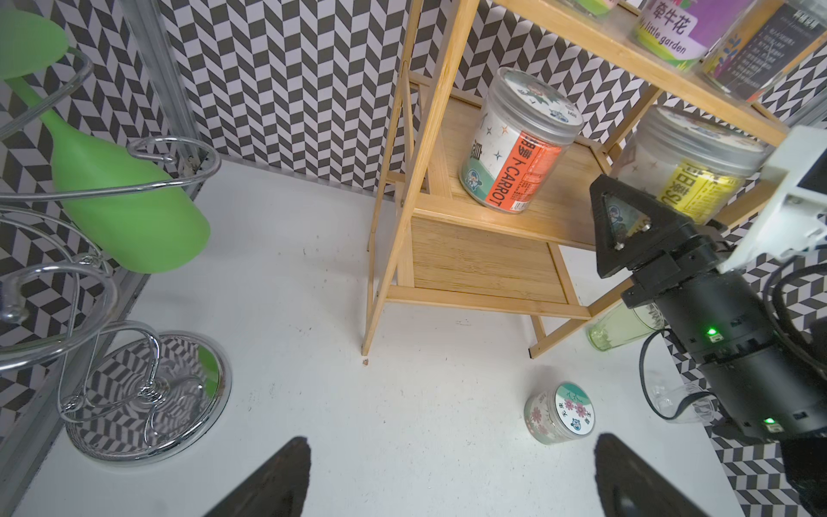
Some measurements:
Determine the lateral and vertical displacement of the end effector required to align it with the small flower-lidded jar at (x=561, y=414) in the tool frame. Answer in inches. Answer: 7.4 in to the right / 11.4 in down
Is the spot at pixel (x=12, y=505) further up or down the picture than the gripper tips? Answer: down
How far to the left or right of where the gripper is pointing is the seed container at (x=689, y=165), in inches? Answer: 7.7 in to the right
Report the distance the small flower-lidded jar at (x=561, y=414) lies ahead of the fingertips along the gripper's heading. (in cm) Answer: 25.0 cm
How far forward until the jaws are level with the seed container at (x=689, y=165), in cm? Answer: 17.9 cm
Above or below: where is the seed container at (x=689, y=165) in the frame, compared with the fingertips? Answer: above
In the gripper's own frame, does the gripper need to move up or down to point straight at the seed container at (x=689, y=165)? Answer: up
